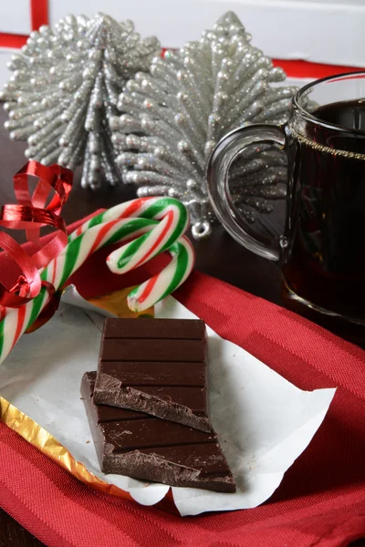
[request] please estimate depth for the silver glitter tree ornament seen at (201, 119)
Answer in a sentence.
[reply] In camera coordinates, the silver glitter tree ornament seen at (201, 119) has a depth of 53.9 cm.
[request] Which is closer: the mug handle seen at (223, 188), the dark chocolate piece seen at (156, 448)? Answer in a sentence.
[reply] Between the mug handle seen at (223, 188) and the dark chocolate piece seen at (156, 448), the one more in the foreground is the dark chocolate piece.
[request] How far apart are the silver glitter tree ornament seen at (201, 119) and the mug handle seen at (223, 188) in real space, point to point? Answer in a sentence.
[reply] A straight line from the silver glitter tree ornament seen at (201, 119) to the mug handle seen at (223, 188) would be 6.1 cm long.
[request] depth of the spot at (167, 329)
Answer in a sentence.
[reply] From the lens, the spot at (167, 329) is about 45.4 cm away.
